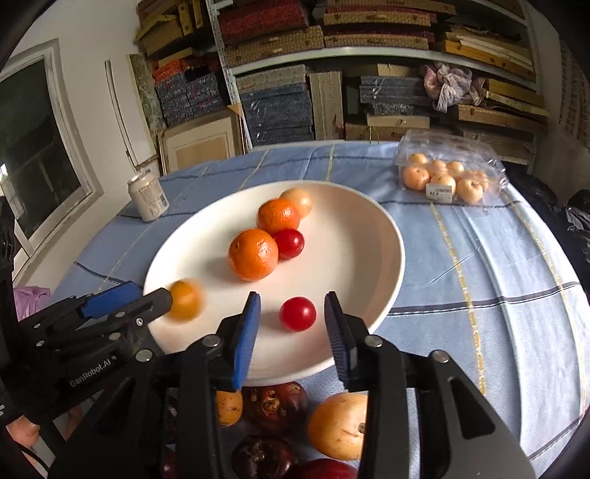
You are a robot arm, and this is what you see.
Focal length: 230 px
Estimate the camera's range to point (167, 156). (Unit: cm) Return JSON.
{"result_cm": 127.6}
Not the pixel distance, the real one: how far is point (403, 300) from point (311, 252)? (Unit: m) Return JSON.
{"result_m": 0.105}
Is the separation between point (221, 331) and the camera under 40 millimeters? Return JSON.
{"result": false}
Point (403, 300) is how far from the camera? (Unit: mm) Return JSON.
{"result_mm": 177}
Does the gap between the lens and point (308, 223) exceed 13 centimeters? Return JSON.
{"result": true}
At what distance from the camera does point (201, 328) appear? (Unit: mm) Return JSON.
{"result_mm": 181}
